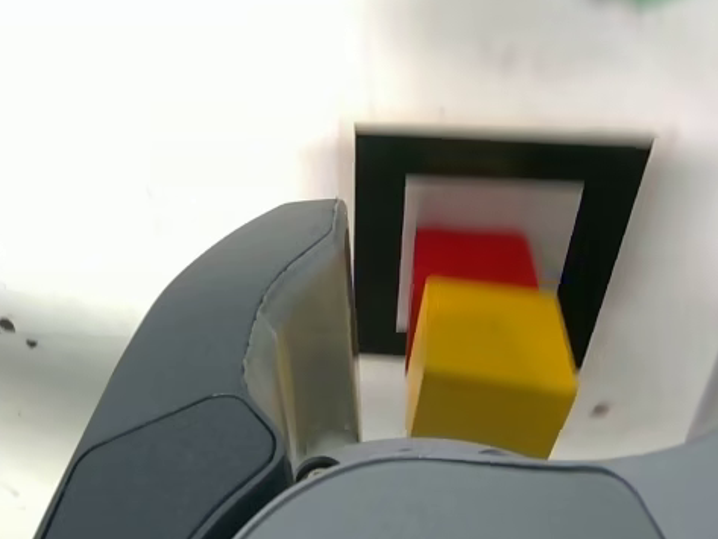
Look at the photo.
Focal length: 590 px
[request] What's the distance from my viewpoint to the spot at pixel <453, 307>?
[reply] Estimated at 175 mm.
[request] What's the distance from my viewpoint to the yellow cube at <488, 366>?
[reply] Estimated at 156 mm.
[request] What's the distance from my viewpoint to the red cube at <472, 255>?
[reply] Estimated at 204 mm.
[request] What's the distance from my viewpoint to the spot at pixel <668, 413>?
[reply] Estimated at 265 mm.
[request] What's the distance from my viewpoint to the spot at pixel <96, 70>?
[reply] Estimated at 195 mm.
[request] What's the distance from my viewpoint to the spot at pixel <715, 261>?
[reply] Estimated at 217 mm.
